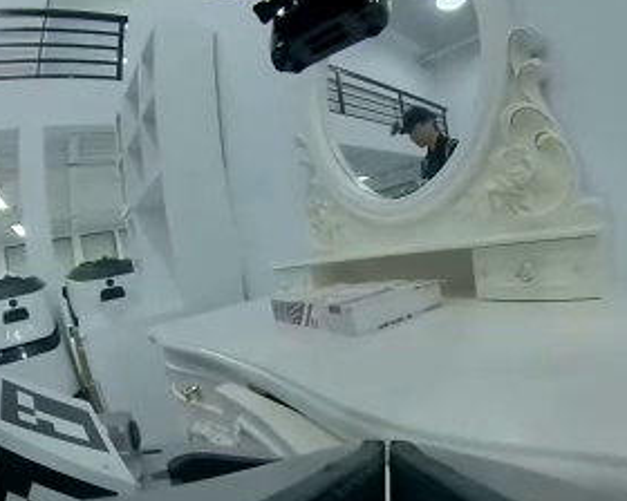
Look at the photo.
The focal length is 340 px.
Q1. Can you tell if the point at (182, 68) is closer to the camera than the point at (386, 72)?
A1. nope

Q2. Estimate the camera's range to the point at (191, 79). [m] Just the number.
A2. 1.30

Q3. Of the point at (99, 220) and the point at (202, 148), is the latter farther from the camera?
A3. nope

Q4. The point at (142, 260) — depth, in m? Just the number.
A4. 1.77

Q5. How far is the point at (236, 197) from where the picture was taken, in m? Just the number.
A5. 1.32

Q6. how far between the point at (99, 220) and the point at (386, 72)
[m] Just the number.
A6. 4.08

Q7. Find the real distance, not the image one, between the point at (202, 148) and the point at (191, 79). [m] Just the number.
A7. 0.30

